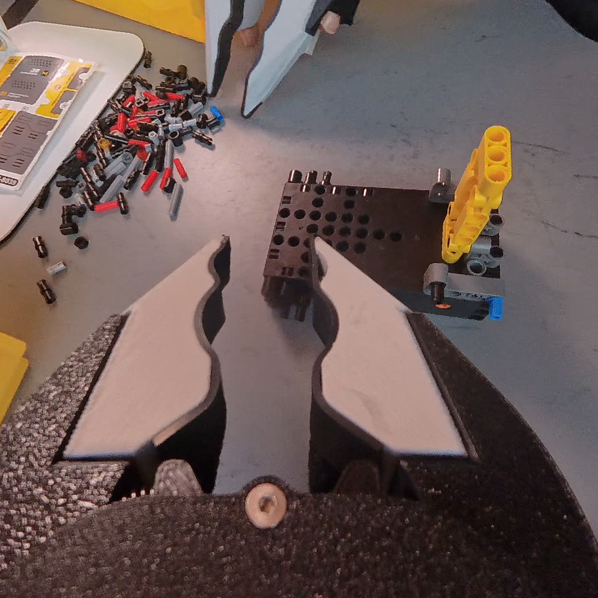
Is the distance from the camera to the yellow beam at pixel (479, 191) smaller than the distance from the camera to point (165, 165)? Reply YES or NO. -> YES.
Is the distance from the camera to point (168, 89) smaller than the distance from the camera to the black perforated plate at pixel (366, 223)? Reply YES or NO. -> NO.
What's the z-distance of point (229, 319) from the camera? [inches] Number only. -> 7.6
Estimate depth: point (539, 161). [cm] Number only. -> 20.6
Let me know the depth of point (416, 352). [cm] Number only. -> 8.7
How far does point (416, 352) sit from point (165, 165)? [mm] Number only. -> 214
